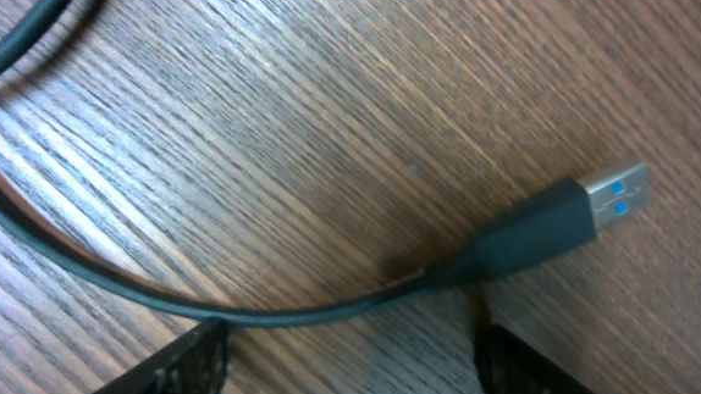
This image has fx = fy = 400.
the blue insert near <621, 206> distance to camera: 91 millimetres
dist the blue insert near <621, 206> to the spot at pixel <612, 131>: 18 millimetres
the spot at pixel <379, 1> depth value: 84 millimetres
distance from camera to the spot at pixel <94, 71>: 88 millimetres
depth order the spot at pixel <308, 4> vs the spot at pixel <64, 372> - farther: The spot at pixel <64, 372>
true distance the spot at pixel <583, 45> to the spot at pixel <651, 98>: 20 millimetres
